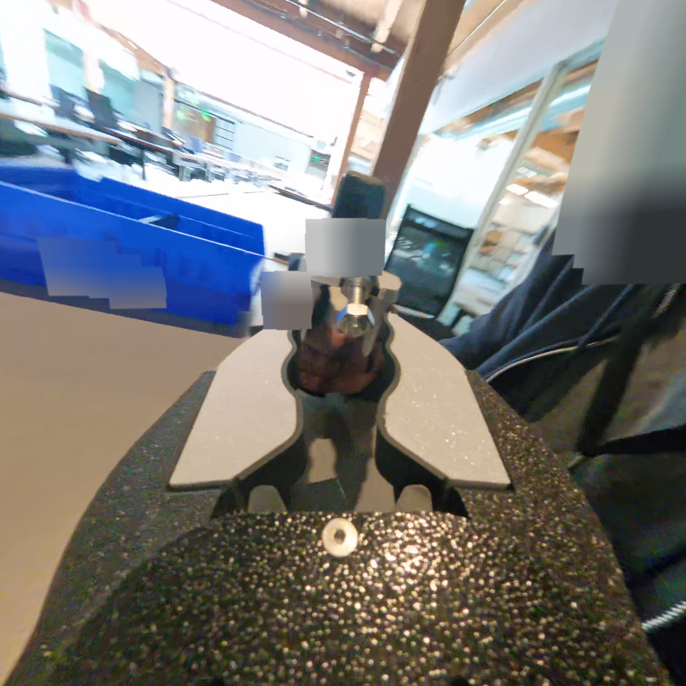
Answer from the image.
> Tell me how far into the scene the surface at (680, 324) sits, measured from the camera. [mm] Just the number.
198
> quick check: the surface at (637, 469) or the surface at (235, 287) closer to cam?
surface at (637, 469)
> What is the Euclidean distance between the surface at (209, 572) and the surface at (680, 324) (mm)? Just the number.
299
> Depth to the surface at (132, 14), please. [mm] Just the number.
4311
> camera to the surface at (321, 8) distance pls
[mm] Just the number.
4337
